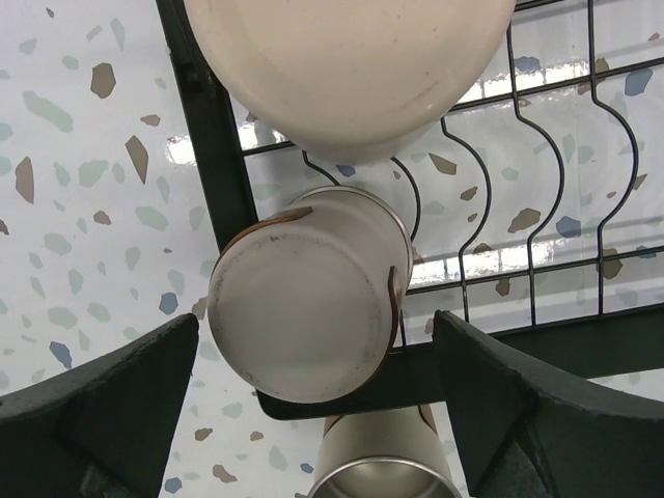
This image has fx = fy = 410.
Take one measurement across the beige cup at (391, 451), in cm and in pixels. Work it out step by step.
Real size ~ 6.3 cm
Endpoints: (319, 451), (443, 451)
Size in pixels = 443 - 319 = 124 px
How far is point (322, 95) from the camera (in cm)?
7.4
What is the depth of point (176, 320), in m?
0.135
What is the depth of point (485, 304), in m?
0.243
